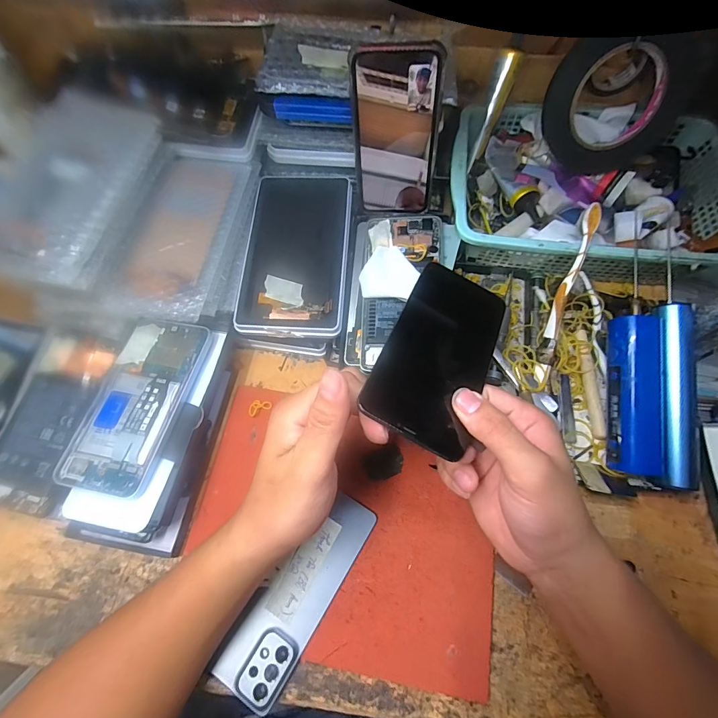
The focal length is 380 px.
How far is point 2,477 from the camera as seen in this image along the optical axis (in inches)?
12.62

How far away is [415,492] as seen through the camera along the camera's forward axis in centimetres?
33.1

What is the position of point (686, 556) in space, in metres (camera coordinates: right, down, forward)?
(0.262, 0.158, 0.306)

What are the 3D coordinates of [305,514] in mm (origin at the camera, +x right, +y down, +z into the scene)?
(-31, 89, 220)

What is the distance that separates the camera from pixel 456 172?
0.379 meters

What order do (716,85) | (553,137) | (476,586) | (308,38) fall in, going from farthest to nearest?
(716,85) → (553,137) → (308,38) → (476,586)

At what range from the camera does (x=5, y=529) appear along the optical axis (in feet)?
1.080

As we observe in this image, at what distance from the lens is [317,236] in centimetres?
38.1

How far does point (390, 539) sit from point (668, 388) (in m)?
0.260

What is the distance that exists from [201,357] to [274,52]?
0.901 feet

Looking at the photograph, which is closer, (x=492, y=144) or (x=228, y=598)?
(x=228, y=598)

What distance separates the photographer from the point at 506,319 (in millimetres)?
379

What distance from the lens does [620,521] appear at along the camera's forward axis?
1.051ft

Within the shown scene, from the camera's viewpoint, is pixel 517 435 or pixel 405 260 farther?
pixel 405 260

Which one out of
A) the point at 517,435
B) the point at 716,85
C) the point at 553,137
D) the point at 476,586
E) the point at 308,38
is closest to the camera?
the point at 517,435

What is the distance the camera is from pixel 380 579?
1.000 feet

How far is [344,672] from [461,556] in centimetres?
12.1

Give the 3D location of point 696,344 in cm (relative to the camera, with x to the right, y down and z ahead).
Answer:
(27.9, -1.2, 31.6)

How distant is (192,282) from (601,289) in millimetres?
407

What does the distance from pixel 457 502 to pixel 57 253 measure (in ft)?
1.221

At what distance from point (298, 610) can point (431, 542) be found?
0.116 m

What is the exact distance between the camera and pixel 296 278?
366mm

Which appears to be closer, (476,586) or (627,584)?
(627,584)
